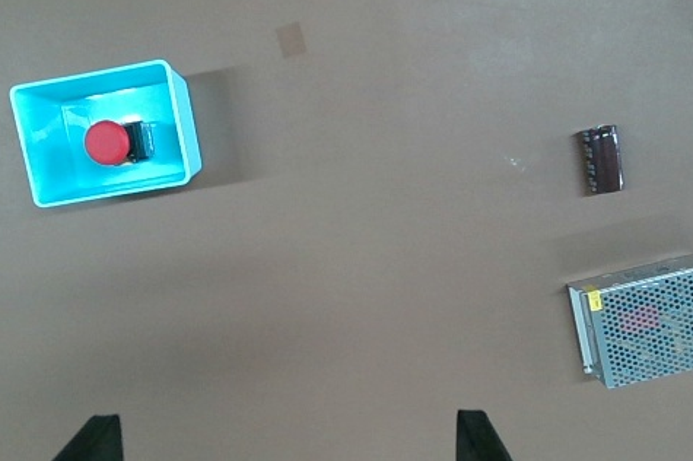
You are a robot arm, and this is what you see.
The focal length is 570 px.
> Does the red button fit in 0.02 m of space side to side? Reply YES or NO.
NO
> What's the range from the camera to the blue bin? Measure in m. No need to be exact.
~0.55 m
